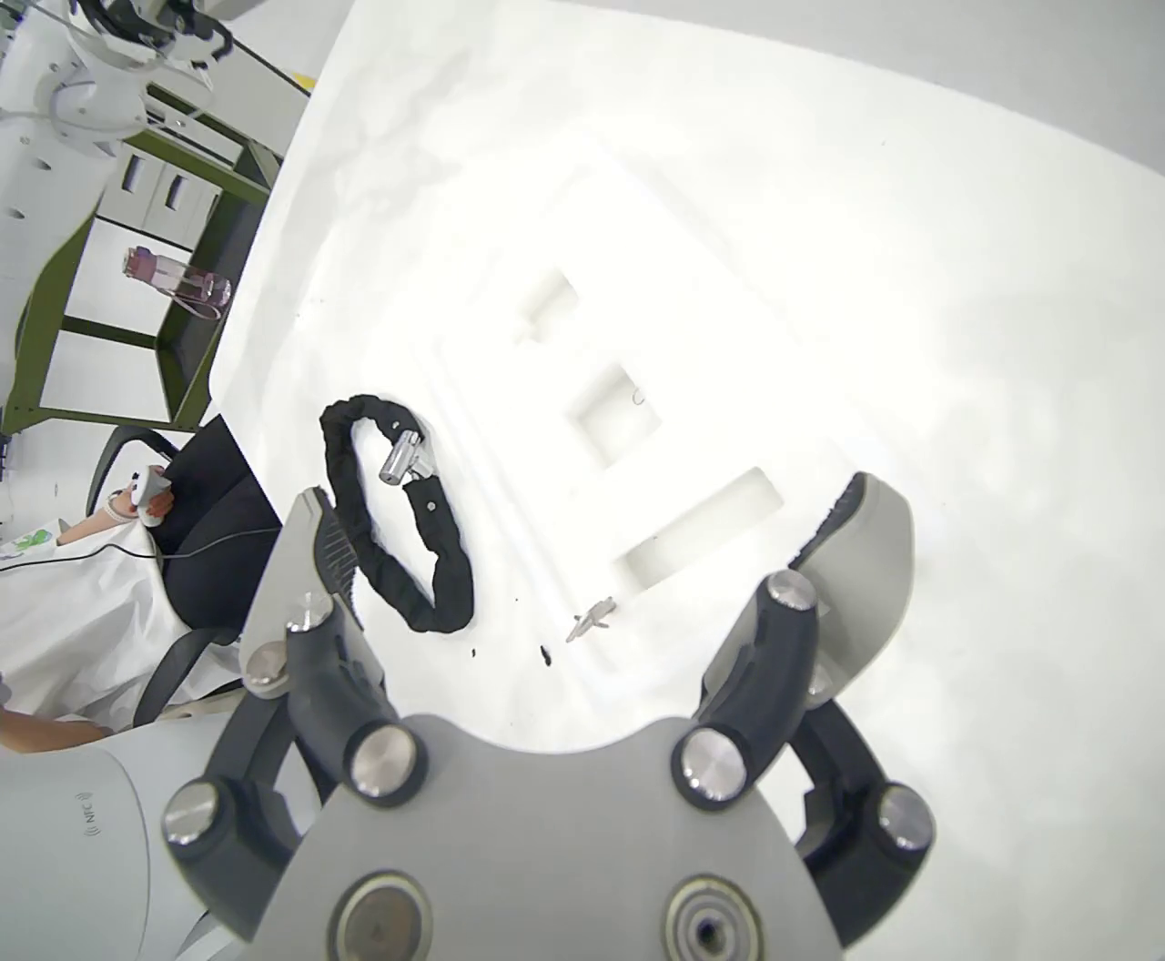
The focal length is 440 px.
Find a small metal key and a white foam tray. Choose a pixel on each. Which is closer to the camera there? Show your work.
Small metal key: pixel (592, 618), depth ≈ 30.6 cm
White foam tray: pixel (692, 300), depth ≈ 23.8 cm
Comparison: 23.8 < 30.6
Closer: white foam tray
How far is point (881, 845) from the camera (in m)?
0.06
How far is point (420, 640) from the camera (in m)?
0.40
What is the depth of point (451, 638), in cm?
37.7
